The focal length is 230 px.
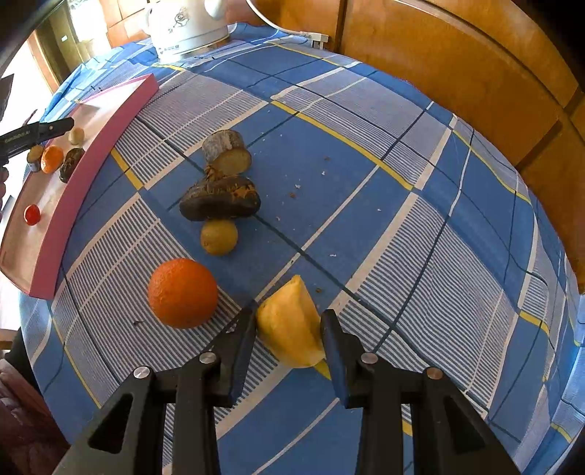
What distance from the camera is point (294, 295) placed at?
10.9cm

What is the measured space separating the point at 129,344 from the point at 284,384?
0.350 feet

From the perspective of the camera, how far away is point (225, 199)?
119 millimetres

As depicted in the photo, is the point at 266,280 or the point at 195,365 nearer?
the point at 195,365

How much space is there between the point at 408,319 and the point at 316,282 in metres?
0.069

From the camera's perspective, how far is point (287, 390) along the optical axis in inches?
4.54

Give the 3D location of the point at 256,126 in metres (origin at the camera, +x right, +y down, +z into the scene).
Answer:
(-0.029, -0.120, 0.183)

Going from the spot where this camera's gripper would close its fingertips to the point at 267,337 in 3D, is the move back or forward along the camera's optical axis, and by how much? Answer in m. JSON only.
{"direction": "back", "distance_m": 0.021}

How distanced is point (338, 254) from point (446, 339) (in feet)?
0.348

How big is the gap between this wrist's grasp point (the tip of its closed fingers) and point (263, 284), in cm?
2.6

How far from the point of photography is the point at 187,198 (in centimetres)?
12.2

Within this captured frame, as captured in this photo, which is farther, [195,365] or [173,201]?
[173,201]

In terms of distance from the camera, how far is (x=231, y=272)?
13.9cm

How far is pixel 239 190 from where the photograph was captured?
0.122m

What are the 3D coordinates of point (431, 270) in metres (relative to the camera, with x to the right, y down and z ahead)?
(0.107, 0.011, 0.143)

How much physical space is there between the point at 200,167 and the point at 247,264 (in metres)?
0.095

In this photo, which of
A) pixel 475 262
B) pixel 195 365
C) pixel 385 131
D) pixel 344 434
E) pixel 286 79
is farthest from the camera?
pixel 286 79

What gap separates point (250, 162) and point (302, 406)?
171 mm

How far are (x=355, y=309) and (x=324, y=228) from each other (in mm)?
58

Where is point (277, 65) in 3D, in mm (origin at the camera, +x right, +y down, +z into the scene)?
(-14, -262, 228)

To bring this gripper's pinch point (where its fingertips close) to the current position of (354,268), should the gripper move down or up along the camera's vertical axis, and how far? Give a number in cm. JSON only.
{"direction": "up", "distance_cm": 2.8}

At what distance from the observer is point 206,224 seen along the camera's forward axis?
0.421 ft

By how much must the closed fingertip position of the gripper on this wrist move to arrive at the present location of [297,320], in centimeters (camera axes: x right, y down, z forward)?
(0.4, -0.5, -2.3)

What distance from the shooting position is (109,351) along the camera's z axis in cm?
11.2

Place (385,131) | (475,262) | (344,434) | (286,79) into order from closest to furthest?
1. (344,434)
2. (475,262)
3. (385,131)
4. (286,79)

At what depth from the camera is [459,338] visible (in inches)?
4.99

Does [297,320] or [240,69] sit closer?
[297,320]
